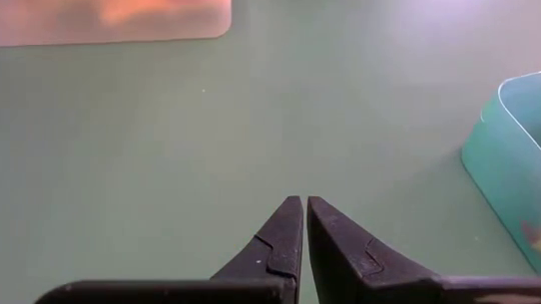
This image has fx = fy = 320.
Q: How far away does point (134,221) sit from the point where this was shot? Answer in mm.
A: The camera is 219 millimeters from point (134,221).
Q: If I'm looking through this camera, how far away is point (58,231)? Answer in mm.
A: 216 millimeters.
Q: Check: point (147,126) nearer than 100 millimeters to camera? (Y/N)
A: N
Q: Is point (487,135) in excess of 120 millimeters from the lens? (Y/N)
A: Y
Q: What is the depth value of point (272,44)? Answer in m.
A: About 0.309 meters from the camera.
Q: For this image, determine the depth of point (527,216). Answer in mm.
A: 192 millimeters, roughly.
